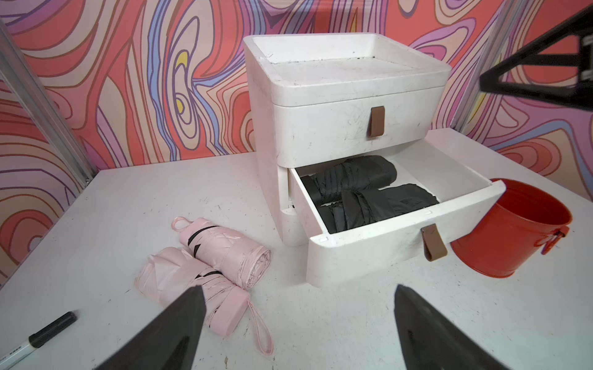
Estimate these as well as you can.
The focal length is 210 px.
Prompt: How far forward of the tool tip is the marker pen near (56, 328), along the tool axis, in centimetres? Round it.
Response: 9 cm

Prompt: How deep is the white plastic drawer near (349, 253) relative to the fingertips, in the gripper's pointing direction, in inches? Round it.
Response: 4 in

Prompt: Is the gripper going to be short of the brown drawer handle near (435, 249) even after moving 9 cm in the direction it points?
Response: yes

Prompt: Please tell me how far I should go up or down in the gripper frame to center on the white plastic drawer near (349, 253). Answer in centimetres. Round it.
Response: 7 cm down

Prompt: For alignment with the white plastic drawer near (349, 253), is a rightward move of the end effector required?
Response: yes

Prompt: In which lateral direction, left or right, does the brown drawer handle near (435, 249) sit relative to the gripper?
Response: right

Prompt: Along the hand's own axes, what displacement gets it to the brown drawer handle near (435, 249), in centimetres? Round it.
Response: 15 cm to the right, then 8 cm down, then 11 cm forward

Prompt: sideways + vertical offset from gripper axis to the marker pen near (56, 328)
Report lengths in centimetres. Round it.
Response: 30 cm to the left, then 18 cm down

